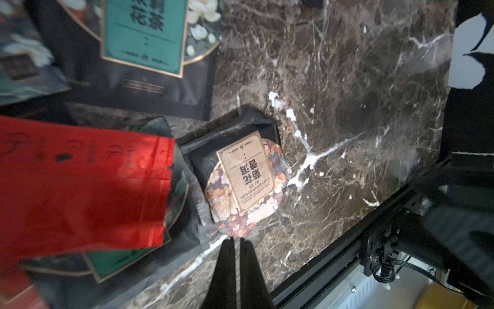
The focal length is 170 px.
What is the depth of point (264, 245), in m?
0.16
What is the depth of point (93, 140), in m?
0.07
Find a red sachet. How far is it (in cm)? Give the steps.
Position in the image: (85, 180)
Opposite edges: (87, 128), (87, 250)
Size in the image = 250 − 128 = 122 px
Physical size ≈ 5.1 cm
Distance = focal length × physical size / size in the image = 170 × 5.1 / 122 = 7.1 cm
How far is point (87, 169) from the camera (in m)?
0.07
